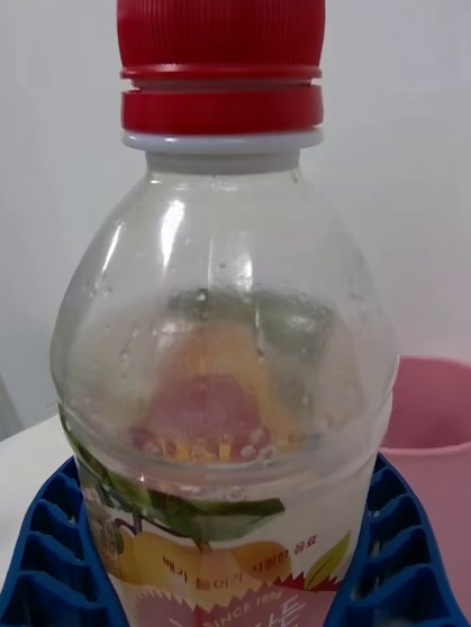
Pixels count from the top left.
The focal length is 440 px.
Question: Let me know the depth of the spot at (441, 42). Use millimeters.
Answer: 351 millimeters

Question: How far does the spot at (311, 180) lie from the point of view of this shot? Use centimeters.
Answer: 46.6 centimeters

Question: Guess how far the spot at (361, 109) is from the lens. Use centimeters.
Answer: 40.9 centimeters

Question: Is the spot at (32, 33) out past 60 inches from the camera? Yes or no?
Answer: no

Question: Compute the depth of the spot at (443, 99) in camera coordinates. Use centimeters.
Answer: 36.3 centimeters

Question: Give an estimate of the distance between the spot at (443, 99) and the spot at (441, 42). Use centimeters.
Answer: 4.3 centimeters

